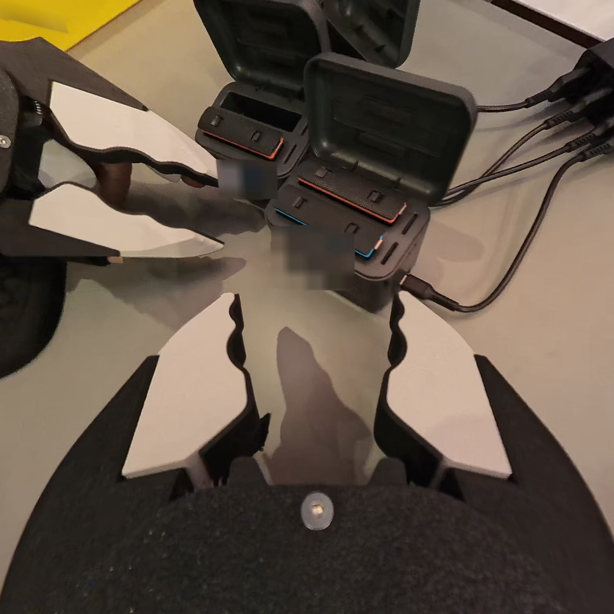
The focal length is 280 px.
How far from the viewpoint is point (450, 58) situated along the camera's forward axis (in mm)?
218

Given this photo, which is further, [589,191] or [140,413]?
[589,191]

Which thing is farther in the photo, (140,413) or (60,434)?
(60,434)

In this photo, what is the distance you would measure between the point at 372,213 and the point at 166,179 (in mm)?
196

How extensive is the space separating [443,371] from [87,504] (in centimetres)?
8.8

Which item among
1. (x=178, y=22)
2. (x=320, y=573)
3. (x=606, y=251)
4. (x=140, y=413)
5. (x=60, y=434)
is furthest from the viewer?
(x=178, y=22)

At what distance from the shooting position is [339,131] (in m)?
0.14

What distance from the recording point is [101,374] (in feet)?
0.65

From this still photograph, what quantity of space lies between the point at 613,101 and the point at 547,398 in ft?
0.58

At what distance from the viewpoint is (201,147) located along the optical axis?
16.6cm

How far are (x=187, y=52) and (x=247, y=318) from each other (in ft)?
0.96

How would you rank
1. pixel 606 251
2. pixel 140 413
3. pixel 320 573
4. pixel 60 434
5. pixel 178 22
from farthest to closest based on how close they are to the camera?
pixel 178 22
pixel 60 434
pixel 606 251
pixel 140 413
pixel 320 573

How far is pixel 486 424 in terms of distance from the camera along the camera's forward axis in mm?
66

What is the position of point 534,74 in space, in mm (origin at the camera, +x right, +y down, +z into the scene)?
(161, -164, 197)

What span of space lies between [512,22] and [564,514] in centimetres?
32.5

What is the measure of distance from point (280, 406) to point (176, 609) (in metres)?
0.13

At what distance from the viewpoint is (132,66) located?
0.994 feet

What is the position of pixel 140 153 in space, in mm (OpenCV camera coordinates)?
(-89, -82, 157)

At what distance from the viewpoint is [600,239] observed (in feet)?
0.51

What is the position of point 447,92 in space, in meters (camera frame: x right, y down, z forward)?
(0.049, -0.074, 0.097)

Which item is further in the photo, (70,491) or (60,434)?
(60,434)

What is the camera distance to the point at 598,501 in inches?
4.75

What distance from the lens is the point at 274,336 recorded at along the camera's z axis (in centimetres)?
17.9
